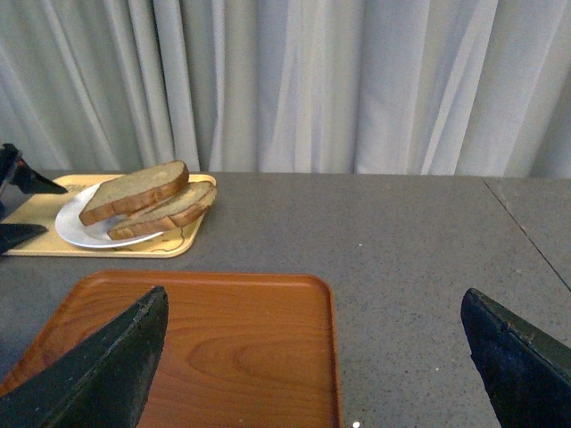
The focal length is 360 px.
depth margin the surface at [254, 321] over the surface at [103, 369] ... 320 mm.
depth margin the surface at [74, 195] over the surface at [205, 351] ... 275 mm.
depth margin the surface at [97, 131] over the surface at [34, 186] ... 150 mm.
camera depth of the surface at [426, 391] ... 322 mm.
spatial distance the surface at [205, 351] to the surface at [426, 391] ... 214 mm.
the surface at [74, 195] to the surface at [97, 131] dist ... 135 mm.
